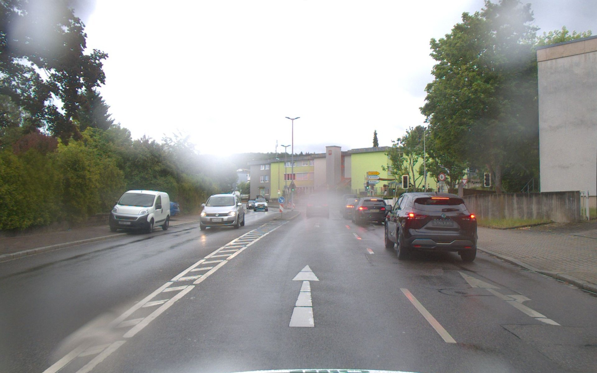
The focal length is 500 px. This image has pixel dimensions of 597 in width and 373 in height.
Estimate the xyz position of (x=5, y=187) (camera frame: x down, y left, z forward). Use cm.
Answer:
(12, 945, 1590)

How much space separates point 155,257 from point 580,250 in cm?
1076

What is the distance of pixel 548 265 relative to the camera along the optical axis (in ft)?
36.3

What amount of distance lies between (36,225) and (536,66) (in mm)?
28354

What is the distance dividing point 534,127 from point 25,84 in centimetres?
3107

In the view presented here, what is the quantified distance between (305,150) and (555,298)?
25.2 metres

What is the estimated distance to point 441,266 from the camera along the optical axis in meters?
11.2

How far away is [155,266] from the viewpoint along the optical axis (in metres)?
10.4

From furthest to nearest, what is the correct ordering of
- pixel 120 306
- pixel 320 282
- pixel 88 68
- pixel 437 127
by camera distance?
pixel 437 127 → pixel 88 68 → pixel 320 282 → pixel 120 306

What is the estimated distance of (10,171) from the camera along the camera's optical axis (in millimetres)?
16137

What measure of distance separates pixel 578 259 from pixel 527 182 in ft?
109

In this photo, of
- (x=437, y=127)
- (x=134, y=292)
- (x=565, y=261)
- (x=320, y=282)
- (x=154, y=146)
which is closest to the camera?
(x=134, y=292)

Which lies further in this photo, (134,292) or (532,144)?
(532,144)

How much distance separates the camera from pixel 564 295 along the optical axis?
7.97 meters

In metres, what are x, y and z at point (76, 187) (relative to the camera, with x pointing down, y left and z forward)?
(0.17, 9.41, 20.87)

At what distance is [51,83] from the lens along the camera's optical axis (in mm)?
20847

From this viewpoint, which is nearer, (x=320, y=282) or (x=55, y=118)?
(x=320, y=282)

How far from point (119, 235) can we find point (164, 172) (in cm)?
1725

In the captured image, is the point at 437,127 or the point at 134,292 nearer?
the point at 134,292

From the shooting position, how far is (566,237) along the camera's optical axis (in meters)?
16.4

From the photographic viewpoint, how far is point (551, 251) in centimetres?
1318

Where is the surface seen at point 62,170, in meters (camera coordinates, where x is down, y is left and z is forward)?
(-0.51, 10.12, 21.12)

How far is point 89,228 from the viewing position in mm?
21771
